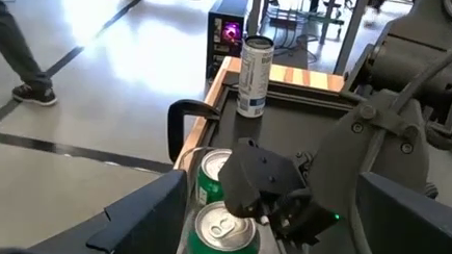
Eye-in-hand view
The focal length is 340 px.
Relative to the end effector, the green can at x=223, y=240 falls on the left.
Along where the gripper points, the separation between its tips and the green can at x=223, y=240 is 13.5 cm.
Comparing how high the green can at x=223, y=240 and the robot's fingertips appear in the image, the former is lower.
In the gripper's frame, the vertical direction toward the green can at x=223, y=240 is down.
